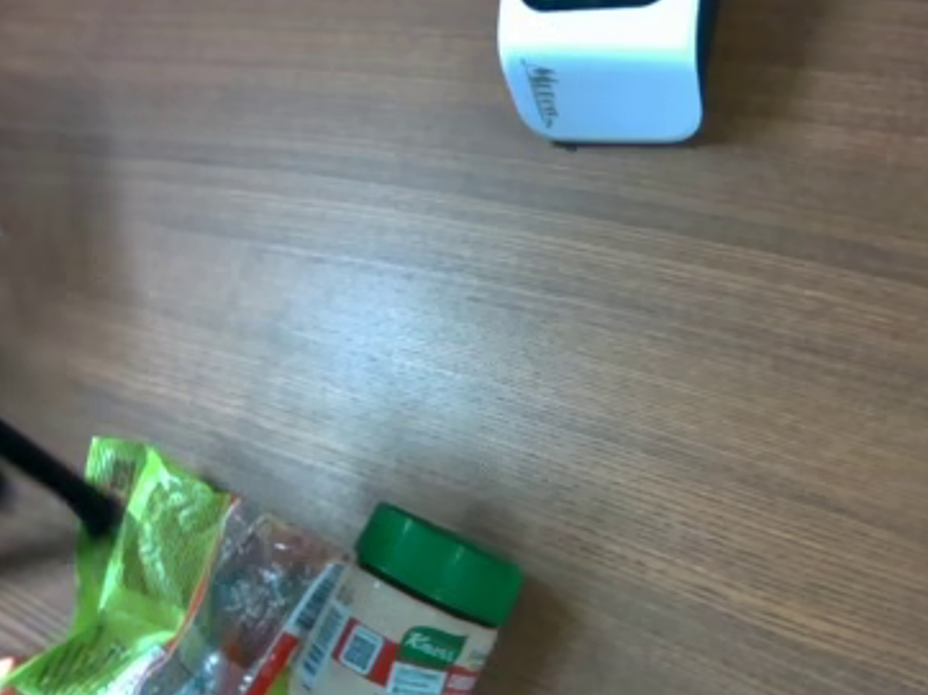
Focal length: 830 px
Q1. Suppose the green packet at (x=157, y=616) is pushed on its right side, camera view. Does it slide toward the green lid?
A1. No.

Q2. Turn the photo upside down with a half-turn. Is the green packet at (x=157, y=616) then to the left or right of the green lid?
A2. Right.

